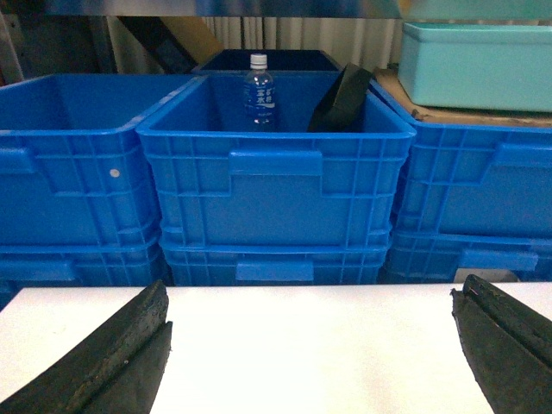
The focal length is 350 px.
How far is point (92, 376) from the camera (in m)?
0.07
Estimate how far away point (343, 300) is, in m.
0.44
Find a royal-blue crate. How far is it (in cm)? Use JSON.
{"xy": [236, 185], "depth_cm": 40.5}
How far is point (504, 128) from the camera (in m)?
0.41
